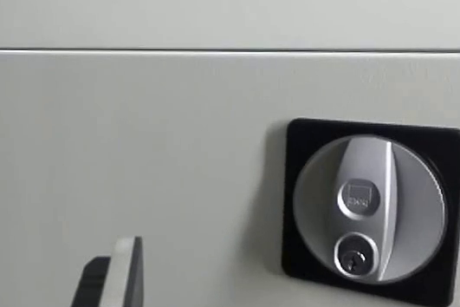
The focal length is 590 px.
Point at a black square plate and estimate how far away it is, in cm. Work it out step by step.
Location: (437, 287)
Opposite edges: (366, 293), (379, 123)
Apparent size = sqrt((379 - 366)**2 + (293 - 123)**2) = 170 px
True size ~ 8.7 cm
Distance = focal length * true size / apparent size = 590 * 8.7 / 170 = 30.2 cm
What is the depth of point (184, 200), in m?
0.355
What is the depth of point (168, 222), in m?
0.365
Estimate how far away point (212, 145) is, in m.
0.338
